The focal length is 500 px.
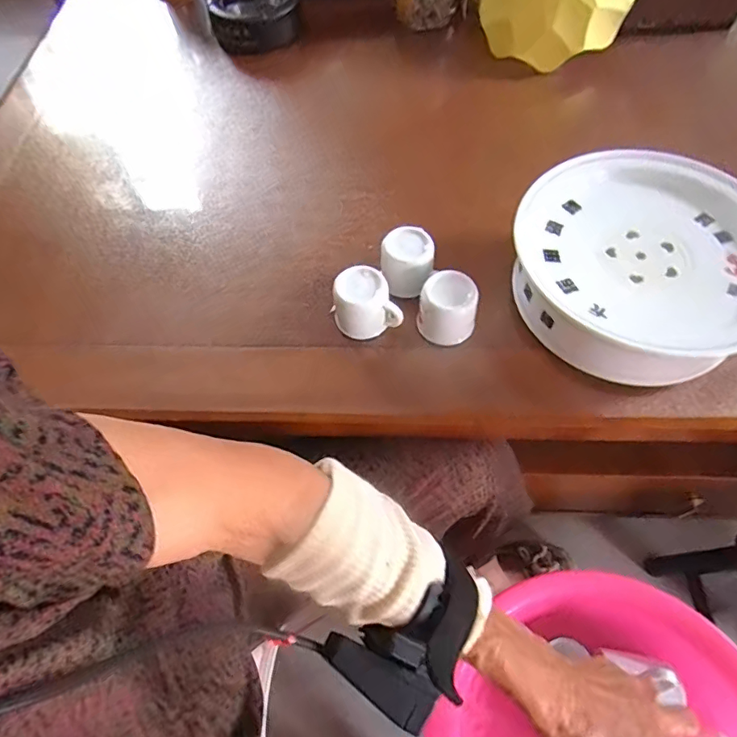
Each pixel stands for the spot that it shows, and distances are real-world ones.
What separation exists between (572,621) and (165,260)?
586mm

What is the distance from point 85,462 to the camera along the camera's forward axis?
0.182 m

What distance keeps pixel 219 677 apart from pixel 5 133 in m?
0.736

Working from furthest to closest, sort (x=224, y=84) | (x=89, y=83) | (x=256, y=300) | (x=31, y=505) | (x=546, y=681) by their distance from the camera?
(x=89, y=83) > (x=224, y=84) > (x=256, y=300) > (x=546, y=681) > (x=31, y=505)

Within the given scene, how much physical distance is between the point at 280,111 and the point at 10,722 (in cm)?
68.8

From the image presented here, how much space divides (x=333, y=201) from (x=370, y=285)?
182mm

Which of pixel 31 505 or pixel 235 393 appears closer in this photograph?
pixel 31 505

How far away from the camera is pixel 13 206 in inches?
23.95

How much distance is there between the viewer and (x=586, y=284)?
0.426m

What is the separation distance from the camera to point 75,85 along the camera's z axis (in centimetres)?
120.7

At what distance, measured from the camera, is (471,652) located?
29.2 cm

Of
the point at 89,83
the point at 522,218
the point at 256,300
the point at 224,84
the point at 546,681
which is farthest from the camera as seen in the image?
the point at 89,83

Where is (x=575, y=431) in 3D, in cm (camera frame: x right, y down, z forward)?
(18.3, 5.6, 43.9)

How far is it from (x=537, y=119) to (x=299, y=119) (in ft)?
1.031

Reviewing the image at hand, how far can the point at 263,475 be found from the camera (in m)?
0.254

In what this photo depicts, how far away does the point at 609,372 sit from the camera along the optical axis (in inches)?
17.16

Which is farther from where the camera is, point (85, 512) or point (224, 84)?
point (224, 84)

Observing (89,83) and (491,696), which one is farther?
(89,83)

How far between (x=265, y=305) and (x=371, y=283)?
0.397ft

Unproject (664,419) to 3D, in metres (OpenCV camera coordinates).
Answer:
(0.255, 0.044, 0.427)

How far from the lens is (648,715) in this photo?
31.9cm

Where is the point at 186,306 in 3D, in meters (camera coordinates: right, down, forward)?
(-0.187, -0.064, 0.511)

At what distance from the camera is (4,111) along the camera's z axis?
72.0 centimetres
